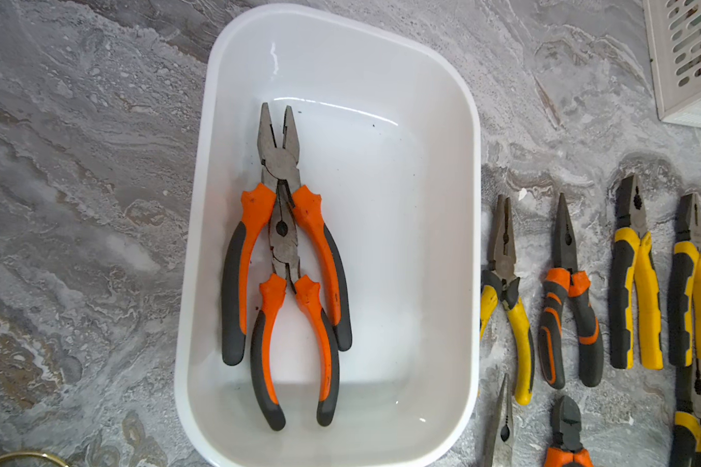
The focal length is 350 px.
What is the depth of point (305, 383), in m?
0.242
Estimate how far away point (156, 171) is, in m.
0.228
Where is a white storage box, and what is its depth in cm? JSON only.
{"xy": [384, 110], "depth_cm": 27.6}
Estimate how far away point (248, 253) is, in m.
0.224
